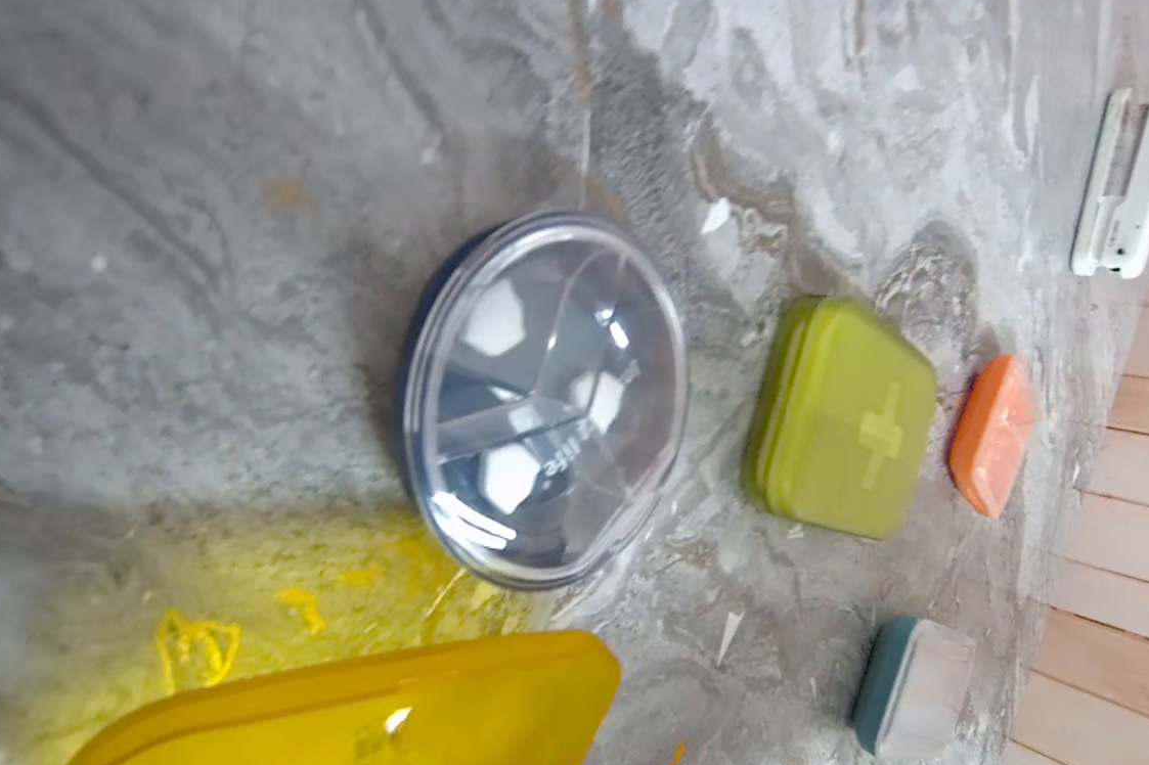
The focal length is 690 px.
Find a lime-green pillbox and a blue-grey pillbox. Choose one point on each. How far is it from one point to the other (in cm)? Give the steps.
Lime-green pillbox: pixel (841, 422), depth ≈ 22.3 cm
Blue-grey pillbox: pixel (916, 689), depth ≈ 33.4 cm
Gap in the image plane ≈ 13.6 cm
Depth gap = 33.4 - 22.3 = 11.1 cm
Total distance = √(gap in the image plane² + depth gap²) = √(13.6² + 11.1²) = 17.6 cm
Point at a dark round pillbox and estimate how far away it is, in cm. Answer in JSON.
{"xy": [541, 402], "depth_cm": 15.0}
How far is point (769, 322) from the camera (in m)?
0.22
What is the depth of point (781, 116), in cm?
20.3
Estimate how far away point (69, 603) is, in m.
0.10
